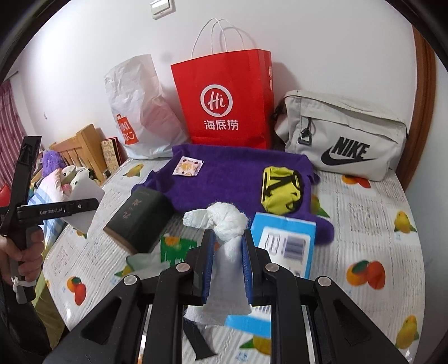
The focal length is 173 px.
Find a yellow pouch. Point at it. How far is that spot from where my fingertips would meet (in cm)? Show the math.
Where the fingertips would meet: at (229, 237), depth ~ 12.9 cm
Yellow pouch: at (281, 191), depth ~ 30.8 cm
Ahead = object depth - fingertip depth = 30.8 - 12.9 = 17.9 cm
Right of the fingertips ~ 9.8 cm
Down from the fingertips ~ -3.6 cm
Total distance = sqrt(ahead**2 + right**2 + down**2) = sqrt(17.9**2 + 9.8**2 + (-3.6)**2) = 20.7 cm
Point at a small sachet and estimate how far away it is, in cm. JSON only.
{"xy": [188, 167], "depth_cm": 42.9}
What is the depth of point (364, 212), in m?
0.27
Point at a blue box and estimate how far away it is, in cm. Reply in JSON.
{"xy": [286, 244], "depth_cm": 19.8}
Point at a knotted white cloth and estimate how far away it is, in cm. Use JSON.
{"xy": [227, 221], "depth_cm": 12.1}
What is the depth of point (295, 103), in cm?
33.4
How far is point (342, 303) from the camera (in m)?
0.05
